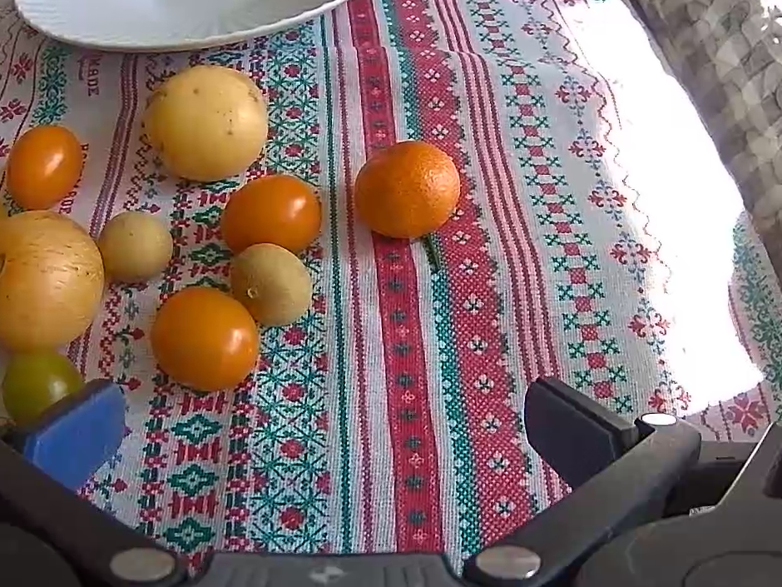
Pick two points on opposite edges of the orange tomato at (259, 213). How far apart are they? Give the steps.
Real span ≈ 3.6 cm
Endpoints: (222, 214), (321, 213)
Apparent span = sqrt((321 - 222)^2 + (214 - 213)^2) = 99 px
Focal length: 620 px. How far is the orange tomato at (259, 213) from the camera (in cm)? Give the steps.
Distance from the camera = focal length * real span / apparent span = 620 * 3.6 / 99 = 22.5 cm
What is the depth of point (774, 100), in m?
0.243
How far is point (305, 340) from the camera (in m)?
0.211
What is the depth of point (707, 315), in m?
0.204
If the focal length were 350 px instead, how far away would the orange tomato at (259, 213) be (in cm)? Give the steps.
Distance from the camera = focal length * real span / apparent span = 350 * 3.6 / 99 = 12.7 cm
